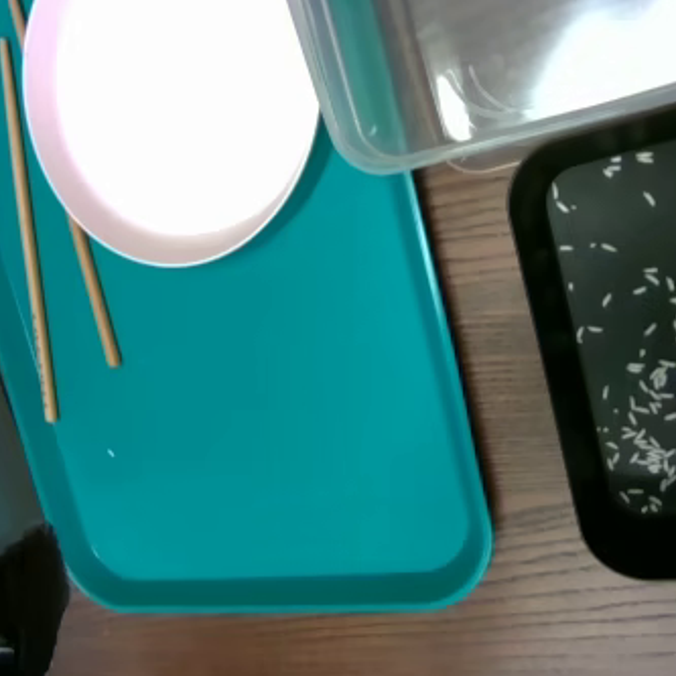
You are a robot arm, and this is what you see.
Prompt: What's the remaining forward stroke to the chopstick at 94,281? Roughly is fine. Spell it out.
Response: thirty centimetres

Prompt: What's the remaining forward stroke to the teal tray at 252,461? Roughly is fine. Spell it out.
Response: twenty-four centimetres

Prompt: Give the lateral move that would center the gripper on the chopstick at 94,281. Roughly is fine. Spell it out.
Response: left by seventeen centimetres

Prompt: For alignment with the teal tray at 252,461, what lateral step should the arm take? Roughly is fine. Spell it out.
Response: left by seven centimetres

